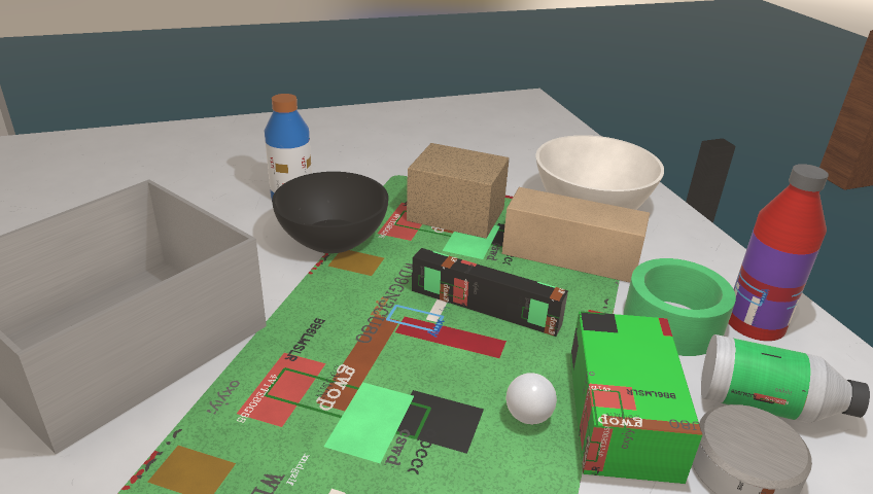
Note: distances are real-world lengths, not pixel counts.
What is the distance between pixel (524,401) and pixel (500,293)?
roughly 5.9 inches
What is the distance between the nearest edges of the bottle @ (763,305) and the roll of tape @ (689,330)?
roughly 0.4 inches
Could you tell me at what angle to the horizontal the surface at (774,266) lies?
roughly 90 degrees
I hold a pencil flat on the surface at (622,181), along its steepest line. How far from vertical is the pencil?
roughly 28 degrees
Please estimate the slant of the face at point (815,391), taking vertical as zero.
roughly 36 degrees
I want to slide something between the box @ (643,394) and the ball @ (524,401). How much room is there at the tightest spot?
roughly 0.8 inches
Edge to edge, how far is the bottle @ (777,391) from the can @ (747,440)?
roughly 0.5 inches
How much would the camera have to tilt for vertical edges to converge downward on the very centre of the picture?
roughly 57 degrees
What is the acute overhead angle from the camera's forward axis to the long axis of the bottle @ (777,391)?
roughly 74 degrees
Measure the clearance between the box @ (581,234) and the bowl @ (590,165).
roughly 0.3 inches
